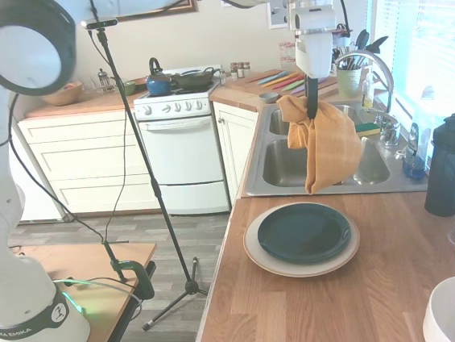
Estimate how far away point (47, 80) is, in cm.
38.9
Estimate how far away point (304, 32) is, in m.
0.549
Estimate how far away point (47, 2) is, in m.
0.378
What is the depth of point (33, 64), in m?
0.368
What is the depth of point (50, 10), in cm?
37.6
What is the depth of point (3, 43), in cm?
35.0
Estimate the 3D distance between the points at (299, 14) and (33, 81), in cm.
43.2
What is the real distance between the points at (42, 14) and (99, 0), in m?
0.082
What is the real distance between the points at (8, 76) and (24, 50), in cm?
3.9
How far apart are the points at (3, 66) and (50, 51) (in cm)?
5.3
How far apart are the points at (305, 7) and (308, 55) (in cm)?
9.2
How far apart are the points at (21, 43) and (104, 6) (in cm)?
12.8
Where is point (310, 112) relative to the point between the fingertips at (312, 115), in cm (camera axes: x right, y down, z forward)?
-0.6, -0.4, -1.3
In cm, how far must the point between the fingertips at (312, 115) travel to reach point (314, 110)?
1.7
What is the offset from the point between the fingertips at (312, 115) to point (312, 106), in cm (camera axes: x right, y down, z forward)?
-0.4, -1.4, -2.1
